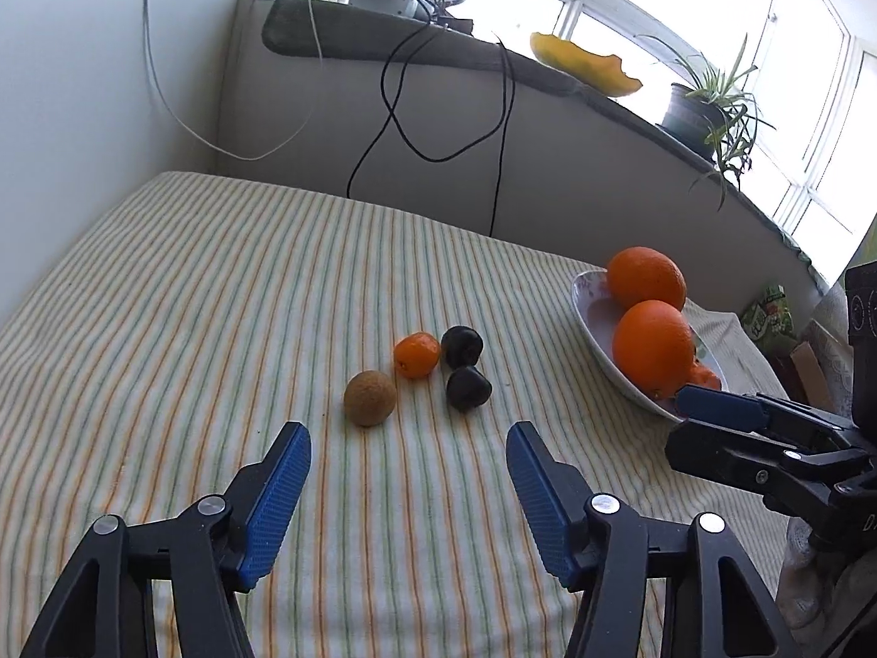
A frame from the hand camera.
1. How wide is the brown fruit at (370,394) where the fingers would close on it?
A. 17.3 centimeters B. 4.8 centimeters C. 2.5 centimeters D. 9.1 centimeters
C
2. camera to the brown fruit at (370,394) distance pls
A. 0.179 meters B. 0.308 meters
A
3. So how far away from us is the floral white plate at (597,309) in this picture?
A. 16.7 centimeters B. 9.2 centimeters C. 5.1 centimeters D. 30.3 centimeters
D
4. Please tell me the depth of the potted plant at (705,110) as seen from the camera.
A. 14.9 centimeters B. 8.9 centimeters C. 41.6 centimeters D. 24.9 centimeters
C
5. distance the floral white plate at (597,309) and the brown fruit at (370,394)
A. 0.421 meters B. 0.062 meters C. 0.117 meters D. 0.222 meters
D
